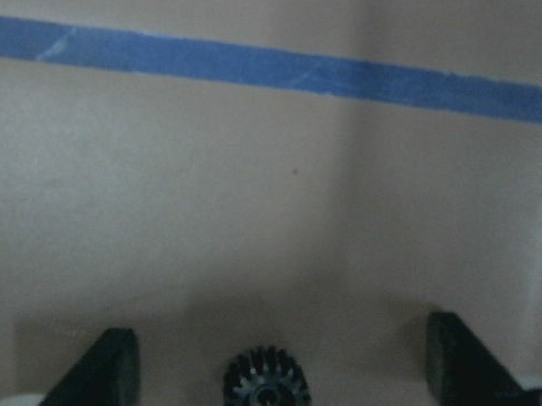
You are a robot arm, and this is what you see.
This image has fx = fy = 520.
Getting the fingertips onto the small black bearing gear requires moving 0.4 cm to the left, 0.1 cm down and 2.7 cm back.
